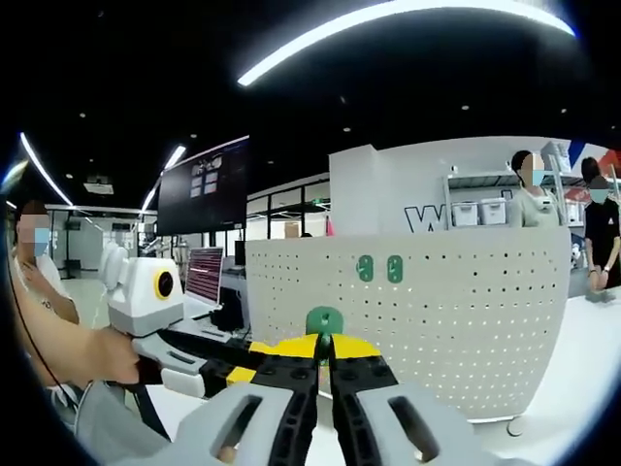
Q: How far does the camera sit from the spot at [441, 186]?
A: 238.2 centimetres
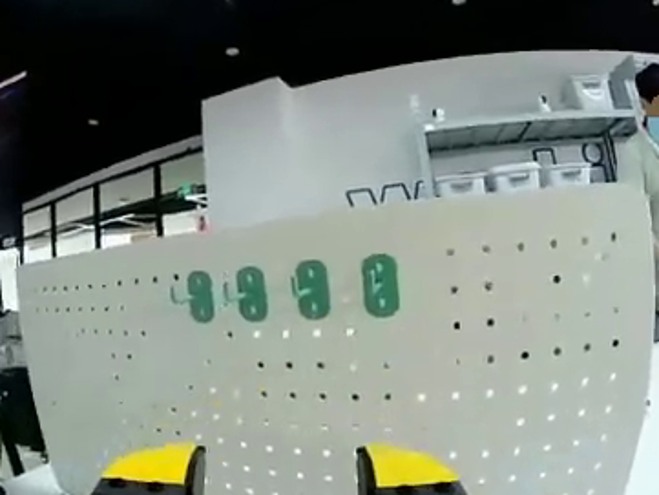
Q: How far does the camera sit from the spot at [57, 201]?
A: 443.8 centimetres
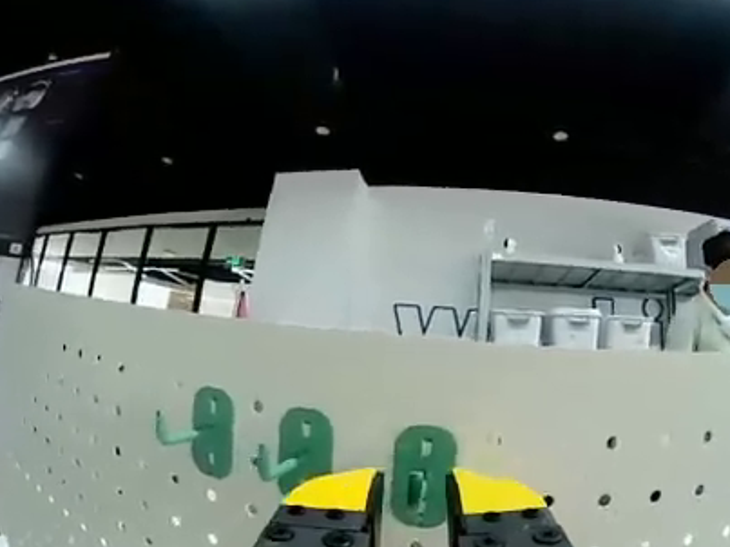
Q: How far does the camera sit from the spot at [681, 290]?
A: 210.9 centimetres
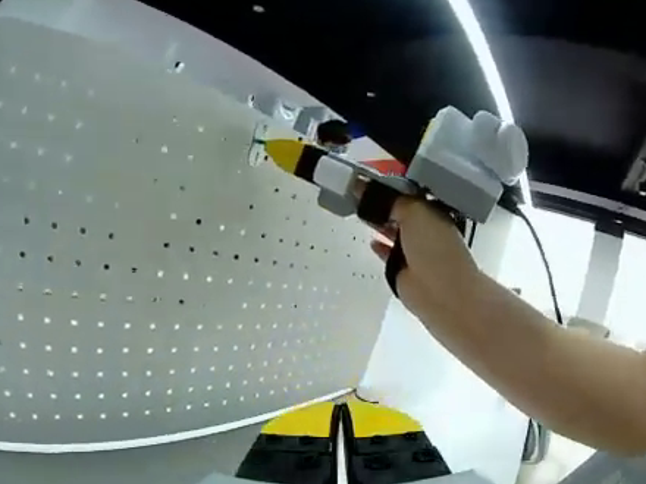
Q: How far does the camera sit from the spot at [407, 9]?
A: 181.1 centimetres
